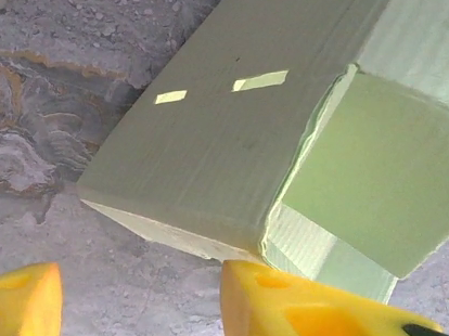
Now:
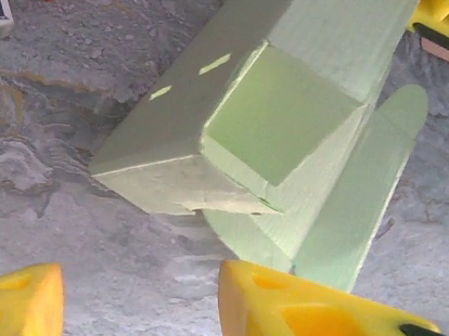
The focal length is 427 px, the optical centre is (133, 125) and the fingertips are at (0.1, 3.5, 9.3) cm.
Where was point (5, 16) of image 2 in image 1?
out of view
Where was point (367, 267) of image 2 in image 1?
[411, 278]
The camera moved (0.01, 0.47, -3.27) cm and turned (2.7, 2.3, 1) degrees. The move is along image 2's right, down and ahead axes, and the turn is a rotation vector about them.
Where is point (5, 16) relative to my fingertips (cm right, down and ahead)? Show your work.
In image 1: out of view, so can't triangulate
Depth ≈ 18.6 cm
Right of the camera = (x - centre x) × depth / focal length = (5 - 133) × 18.6 / 427 = -5.6 cm
Down from the camera = (y - centre y) × depth / focal length = (16 - 125) × 18.6 / 427 = -4.7 cm
Offset = (right, down, depth) - fingertips = (-5.6, -4.7, 18.6) - (0.1, 3.5, 9.3) = (-5.7, -8.2, 9.3) cm
Would closing now pinch that exact spot? no
